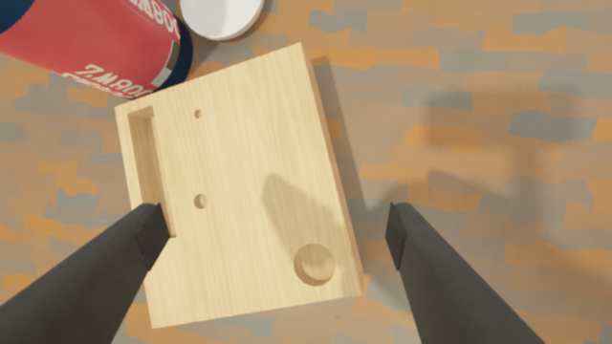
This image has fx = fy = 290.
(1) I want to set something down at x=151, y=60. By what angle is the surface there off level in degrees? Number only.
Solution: 90
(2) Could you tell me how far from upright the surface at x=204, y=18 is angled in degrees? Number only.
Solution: 90
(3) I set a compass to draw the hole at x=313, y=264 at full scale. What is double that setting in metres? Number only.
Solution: 0.021
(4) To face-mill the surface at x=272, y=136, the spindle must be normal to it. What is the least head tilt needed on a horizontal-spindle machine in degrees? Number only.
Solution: 90
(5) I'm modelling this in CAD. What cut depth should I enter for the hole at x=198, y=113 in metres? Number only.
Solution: 0.003
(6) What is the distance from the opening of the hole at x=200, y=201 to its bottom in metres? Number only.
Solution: 0.005
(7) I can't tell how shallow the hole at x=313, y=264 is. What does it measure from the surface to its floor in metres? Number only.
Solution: 0.007
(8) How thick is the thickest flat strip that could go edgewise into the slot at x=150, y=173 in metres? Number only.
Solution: 0.018
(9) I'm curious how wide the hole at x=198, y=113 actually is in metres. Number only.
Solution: 0.005
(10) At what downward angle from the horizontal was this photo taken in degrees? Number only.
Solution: 77
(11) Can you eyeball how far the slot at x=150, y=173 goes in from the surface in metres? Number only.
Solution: 0.015
